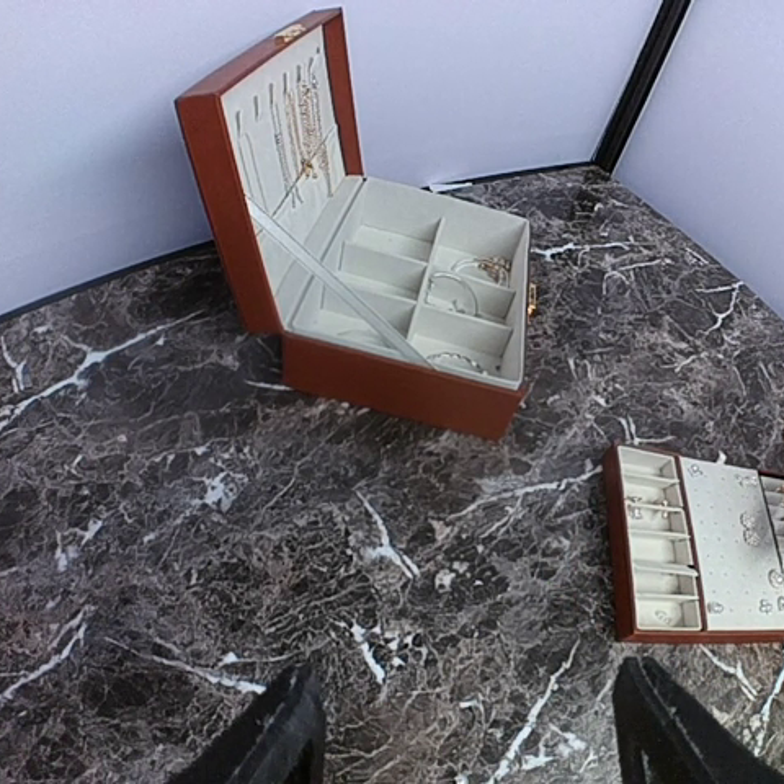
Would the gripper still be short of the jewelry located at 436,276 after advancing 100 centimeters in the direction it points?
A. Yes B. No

B

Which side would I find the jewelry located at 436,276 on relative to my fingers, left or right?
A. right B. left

B

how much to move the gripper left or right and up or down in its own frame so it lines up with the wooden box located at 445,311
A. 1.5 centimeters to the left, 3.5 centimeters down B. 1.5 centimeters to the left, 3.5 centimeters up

A

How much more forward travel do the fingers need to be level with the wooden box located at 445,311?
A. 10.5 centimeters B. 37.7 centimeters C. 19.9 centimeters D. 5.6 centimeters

B

